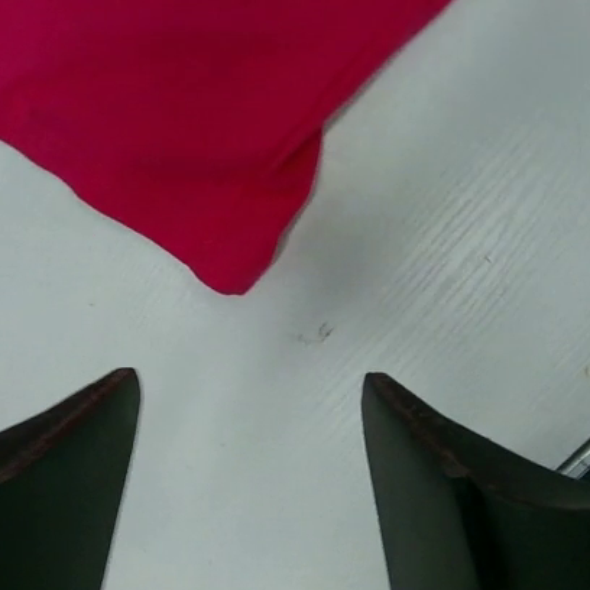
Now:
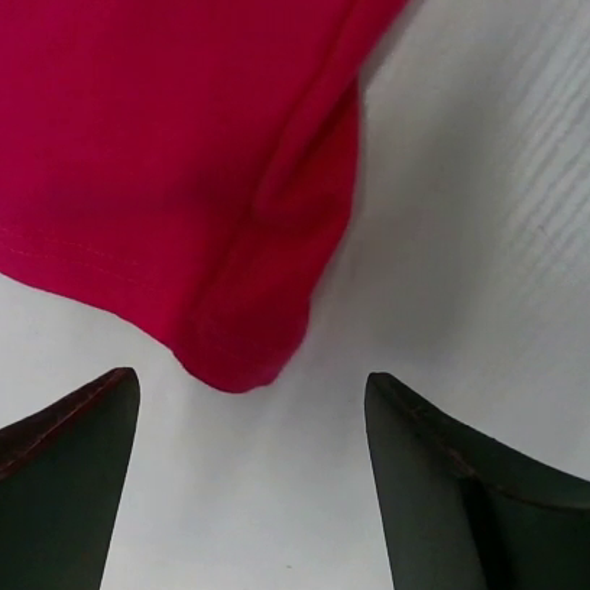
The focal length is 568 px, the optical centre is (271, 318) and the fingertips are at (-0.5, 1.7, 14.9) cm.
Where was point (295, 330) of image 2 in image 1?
[266, 257]
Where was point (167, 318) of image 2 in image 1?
[187, 244]
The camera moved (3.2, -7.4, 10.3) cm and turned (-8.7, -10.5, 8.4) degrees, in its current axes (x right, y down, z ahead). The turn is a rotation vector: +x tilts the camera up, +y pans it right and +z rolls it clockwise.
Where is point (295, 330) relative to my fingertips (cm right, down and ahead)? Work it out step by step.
In image 1: (266, 257)
Lens distortion: small
With the camera's turn undone = (266, 257) rotated by (8.7, 10.5, -8.4) degrees = (356, 160)
Disparity in y = 160 - 330 = -170 px
Pixels from centre = 160 - 318 = -158 px
Depth = (focal length * move down - pixels from centre * move ahead) / disparity = (568 * (-7.4) - (-158) * 10.3) / (-170) = (-4203.2 - (-1627.4)) / (-170) = -2575.8 / (-170) = 15.2 cm
Right of the camera = (x - centre x) * depth / focal length = (295 - 271) * 15.2 / 568 = 0.6 cm
Down from the camera = (y - centre y) * depth / focal length = (330 - 318) * 15.2 / 568 = 0.3 cm
From the fingertips = (right, down, depth) - fingertips = (0.6, 0.3, 15.2) - (-0.5, 1.7, 14.9) = (1.1, -1.4, 0.3) cm
Between the fingers? maybe
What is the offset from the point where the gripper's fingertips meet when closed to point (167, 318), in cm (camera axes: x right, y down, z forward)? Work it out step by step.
In image 1: (187, 244)
Lens distortion: small
With the camera's turn undone = (187, 244) rotated by (8.7, 10.5, -8.4) degrees = (274, 161)
Disparity in y = 161 - 318 = -157 px
Pixels from centre = 161 - 318 = -157 px
Depth = (focal length * move down - pixels from centre * move ahead) / disparity = (568 * (-7.4) - (-157) * 10.3) / (-157) = (-4203.2 - (-1617.1)) / (-157) = -2586.1 / (-157) = 16.5 cm
Right of the camera = (x - centre x) * depth / focal length = (167 - 271) * 16.5 / 568 = -3.0 cm
Down from the camera = (y - centre y) * depth / focal length = (318 - 318) * 16.5 / 568 = 0.0 cm
From the fingertips = (right, down, depth) - fingertips = (-3.0, 0.0, 16.5) - (-0.5, 1.7, 14.9) = (-2.5, -1.7, 1.6) cm
Between the fingers? no
